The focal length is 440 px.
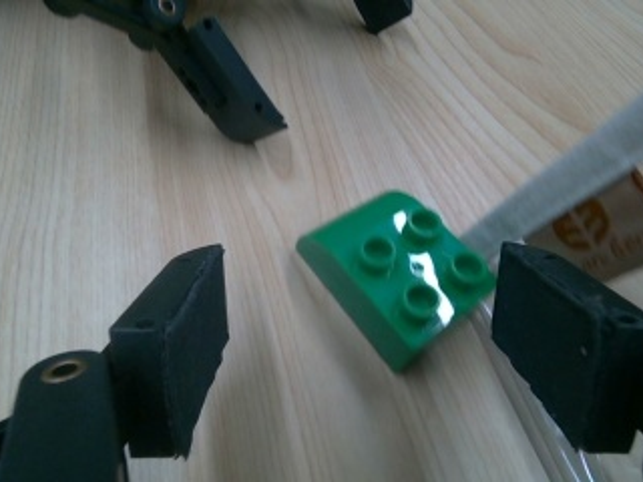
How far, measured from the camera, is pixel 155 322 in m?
0.07

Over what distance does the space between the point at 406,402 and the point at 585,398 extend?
0.05 metres

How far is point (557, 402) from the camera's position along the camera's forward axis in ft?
0.24

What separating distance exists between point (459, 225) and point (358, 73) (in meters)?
0.09

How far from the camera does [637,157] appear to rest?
8.0 cm

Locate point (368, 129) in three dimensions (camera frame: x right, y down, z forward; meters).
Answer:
(0.018, -0.043, 0.169)

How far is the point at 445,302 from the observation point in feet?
0.35

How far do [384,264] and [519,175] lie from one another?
0.08 m

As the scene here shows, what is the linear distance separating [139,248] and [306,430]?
2.82 inches

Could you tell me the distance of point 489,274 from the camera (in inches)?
4.36

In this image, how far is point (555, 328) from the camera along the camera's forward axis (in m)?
0.07

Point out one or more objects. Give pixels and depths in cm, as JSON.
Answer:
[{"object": "brick", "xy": [400, 276], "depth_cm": 11.1}]

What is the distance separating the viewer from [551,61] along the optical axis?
0.20 meters

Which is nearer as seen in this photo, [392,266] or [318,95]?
[392,266]

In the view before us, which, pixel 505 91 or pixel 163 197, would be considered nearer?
pixel 163 197

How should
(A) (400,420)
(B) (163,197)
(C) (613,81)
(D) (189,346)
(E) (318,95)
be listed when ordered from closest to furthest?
(D) (189,346) < (A) (400,420) < (B) (163,197) < (E) (318,95) < (C) (613,81)

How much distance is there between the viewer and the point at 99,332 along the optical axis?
11.6 centimetres

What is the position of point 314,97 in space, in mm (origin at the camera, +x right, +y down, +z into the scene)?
(-3, -58, 178)
